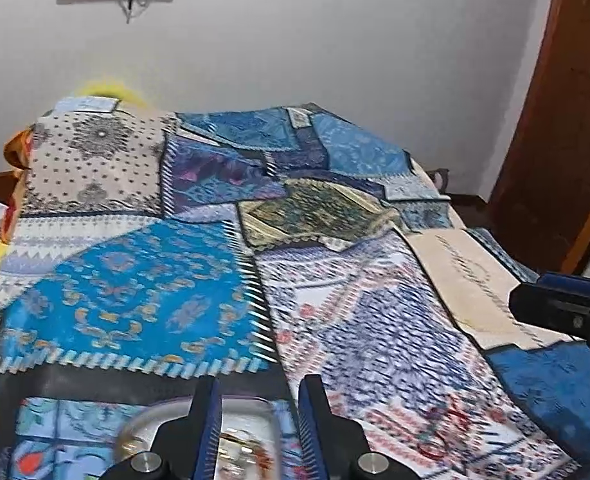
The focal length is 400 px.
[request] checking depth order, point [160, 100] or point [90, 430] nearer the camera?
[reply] Point [90, 430].
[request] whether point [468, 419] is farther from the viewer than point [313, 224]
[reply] No.
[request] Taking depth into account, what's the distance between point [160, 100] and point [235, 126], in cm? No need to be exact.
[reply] Close to 69 cm.
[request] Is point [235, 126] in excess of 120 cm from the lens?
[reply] No.
